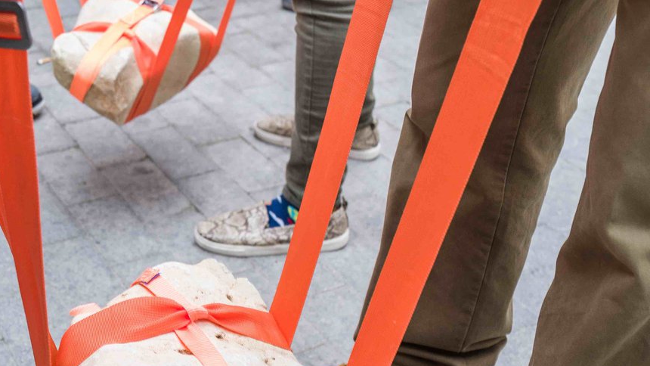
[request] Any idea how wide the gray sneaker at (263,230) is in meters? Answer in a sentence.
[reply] That'd be about 0.09m.
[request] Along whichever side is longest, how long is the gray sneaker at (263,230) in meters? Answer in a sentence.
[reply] It's 0.26m long.
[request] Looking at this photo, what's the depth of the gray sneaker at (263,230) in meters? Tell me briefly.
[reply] 2.11m, roughly.
